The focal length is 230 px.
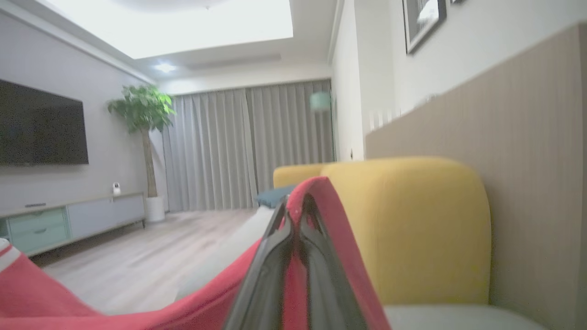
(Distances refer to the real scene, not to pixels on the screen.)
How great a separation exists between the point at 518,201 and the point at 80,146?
138.11 inches

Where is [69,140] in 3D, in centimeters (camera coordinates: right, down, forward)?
(-239.5, -46.2, 232.7)

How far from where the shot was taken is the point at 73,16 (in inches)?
89.65

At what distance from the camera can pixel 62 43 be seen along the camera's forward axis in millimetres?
2346

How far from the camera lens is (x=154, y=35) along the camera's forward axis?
2.798m

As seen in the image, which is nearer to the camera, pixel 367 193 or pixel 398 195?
pixel 398 195

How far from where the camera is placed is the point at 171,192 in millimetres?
4064

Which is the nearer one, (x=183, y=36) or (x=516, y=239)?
(x=516, y=239)

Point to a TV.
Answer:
(41, 124)

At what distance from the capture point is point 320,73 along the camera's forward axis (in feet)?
12.323

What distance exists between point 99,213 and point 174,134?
204.2 centimetres

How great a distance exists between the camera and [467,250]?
1.758ft

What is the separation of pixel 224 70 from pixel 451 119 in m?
3.968

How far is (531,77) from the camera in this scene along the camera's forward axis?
43.4cm

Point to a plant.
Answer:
(141, 109)

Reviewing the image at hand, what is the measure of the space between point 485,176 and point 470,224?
0.151 metres

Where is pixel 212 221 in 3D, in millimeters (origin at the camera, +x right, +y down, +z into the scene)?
(-1111, 525, 3077)

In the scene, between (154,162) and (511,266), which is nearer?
(511,266)

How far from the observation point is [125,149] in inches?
124.49
